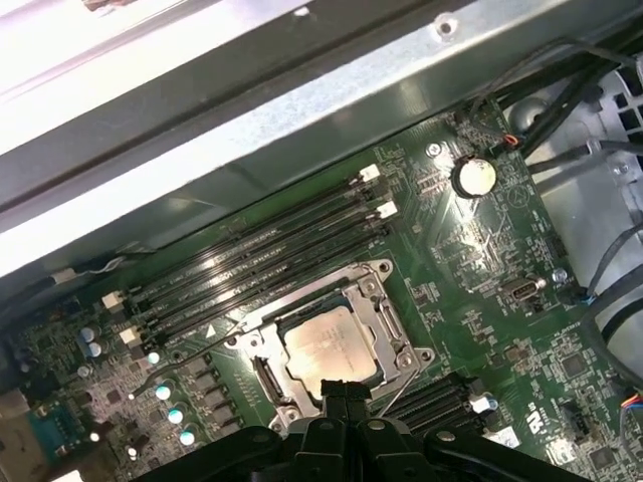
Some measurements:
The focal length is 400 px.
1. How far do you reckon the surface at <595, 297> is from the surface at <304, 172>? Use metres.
About 0.163 m.
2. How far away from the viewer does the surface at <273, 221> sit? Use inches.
About 8.6 in from the camera.
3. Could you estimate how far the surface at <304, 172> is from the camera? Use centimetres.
The surface at <304, 172> sits about 20.5 cm away.
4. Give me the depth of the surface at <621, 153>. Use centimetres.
I'd say 23.2 cm.
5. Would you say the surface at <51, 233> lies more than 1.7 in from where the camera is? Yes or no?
Yes
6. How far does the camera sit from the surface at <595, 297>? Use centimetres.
It's roughly 20.2 cm from the lens.
